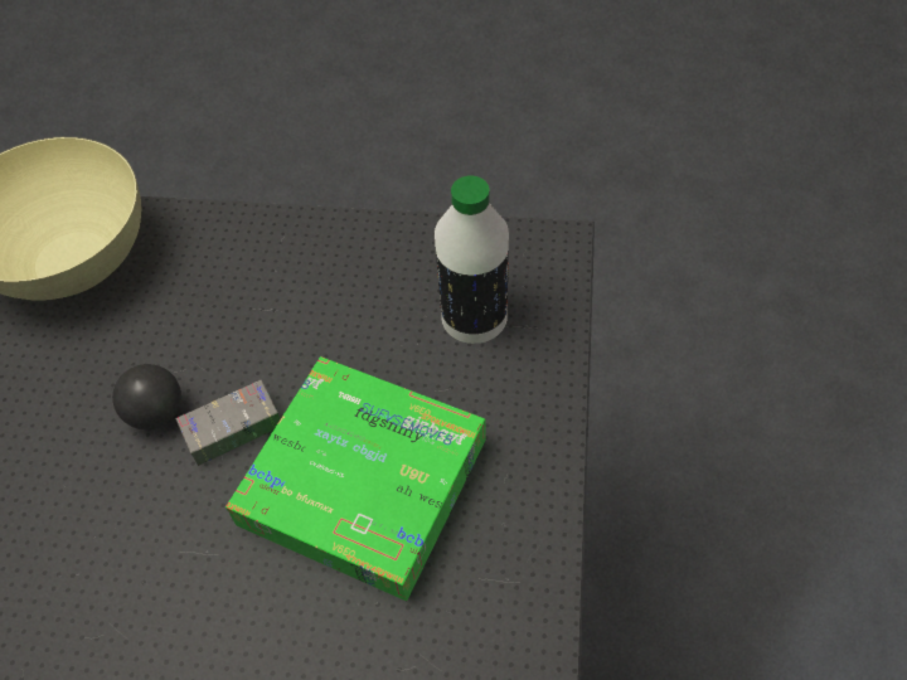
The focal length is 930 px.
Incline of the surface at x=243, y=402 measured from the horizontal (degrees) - 0°
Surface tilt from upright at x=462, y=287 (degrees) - 0°
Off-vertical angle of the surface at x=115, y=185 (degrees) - 31°
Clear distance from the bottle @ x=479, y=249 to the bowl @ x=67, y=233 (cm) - 29 centimeters
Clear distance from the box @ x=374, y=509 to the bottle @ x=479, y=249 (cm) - 8 centimeters
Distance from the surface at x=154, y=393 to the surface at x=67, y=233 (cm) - 27 centimeters
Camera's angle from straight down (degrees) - 34°
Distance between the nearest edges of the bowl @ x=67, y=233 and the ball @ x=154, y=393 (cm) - 10 centimeters
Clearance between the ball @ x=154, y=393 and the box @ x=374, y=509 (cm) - 9 centimeters
